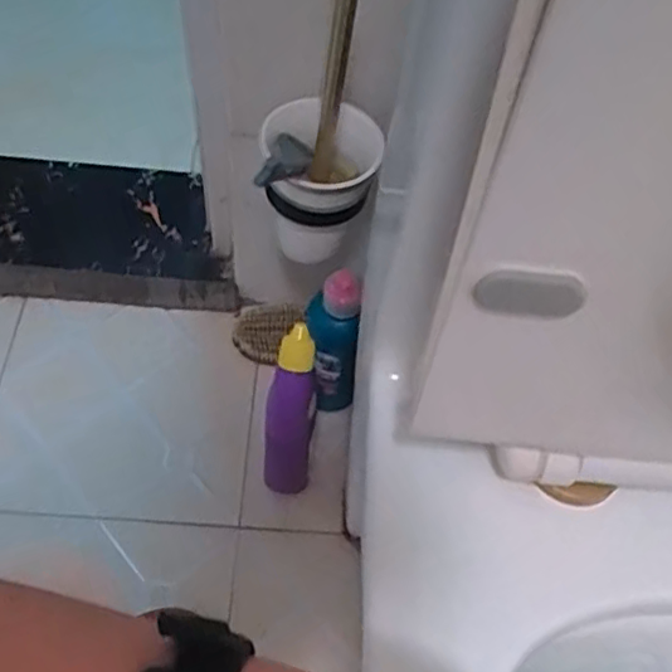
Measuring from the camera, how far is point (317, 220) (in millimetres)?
623

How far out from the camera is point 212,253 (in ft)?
2.967

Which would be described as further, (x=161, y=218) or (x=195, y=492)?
(x=161, y=218)

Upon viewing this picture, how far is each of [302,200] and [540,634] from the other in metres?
0.375

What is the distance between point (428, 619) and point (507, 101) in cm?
26.1

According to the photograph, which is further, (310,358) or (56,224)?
(56,224)

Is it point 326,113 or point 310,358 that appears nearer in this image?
point 326,113

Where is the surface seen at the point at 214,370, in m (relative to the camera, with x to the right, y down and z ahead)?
(-0.143, 0.041, 0.839)

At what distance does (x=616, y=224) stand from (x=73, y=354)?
71.6 centimetres

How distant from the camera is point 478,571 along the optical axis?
37.0cm

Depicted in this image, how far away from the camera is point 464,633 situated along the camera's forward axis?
357 millimetres

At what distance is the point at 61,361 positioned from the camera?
820 millimetres

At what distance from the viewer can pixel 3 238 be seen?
858 millimetres

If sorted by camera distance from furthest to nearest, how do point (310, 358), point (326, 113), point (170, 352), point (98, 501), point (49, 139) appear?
1. point (49, 139)
2. point (170, 352)
3. point (98, 501)
4. point (310, 358)
5. point (326, 113)

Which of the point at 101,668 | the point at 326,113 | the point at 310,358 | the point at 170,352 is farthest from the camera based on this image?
the point at 170,352

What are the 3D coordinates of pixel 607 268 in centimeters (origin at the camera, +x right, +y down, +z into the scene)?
(9.3, -2.3, 24.3)

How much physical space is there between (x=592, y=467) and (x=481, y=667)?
0.375 feet

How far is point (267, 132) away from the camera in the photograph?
24.05 inches

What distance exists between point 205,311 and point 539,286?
658 mm

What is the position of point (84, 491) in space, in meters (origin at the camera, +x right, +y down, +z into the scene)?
(-0.268, 0.166, 0.760)

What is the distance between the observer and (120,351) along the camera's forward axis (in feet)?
2.720

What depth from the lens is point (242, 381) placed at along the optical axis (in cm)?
84.0

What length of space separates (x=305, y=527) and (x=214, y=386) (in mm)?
194
